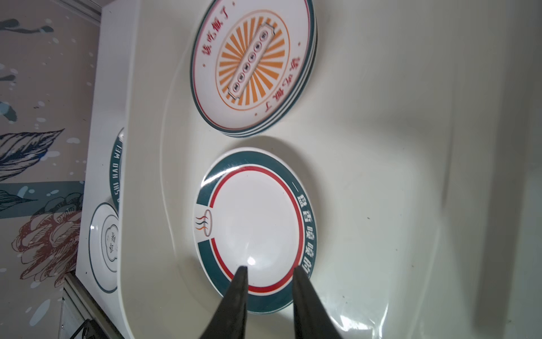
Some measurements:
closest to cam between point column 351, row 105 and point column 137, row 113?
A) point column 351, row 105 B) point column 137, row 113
A
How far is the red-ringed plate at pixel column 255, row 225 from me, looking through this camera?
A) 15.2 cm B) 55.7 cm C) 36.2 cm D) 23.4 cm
D
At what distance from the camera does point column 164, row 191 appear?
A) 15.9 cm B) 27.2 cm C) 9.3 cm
B
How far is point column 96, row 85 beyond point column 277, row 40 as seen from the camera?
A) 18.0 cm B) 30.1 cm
B
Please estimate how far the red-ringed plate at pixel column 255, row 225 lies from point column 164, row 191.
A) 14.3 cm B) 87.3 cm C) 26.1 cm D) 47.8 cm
A
